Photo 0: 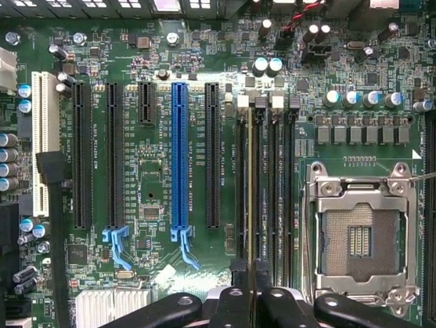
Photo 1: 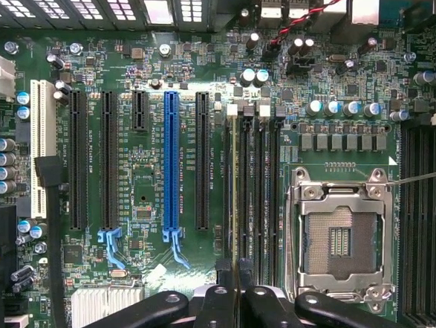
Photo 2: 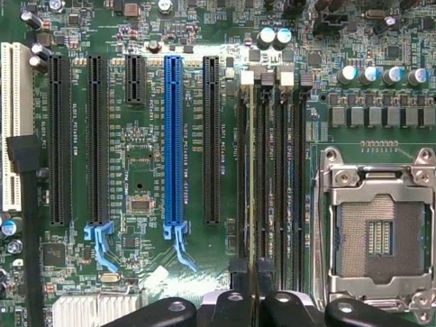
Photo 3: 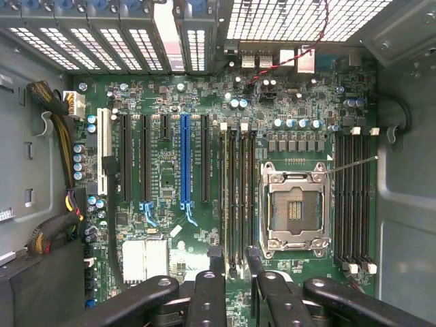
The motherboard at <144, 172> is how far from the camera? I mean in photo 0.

Roughly 20 cm

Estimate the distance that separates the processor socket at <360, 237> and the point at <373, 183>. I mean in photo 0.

Roughly 4 cm

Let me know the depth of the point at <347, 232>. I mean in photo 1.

Roughly 20 cm

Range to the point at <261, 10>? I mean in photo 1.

Roughly 19 cm

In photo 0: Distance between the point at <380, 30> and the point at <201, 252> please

Roughly 19 cm

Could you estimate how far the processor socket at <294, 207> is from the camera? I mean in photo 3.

Roughly 29 cm

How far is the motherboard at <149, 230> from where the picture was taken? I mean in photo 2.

Roughly 20 cm

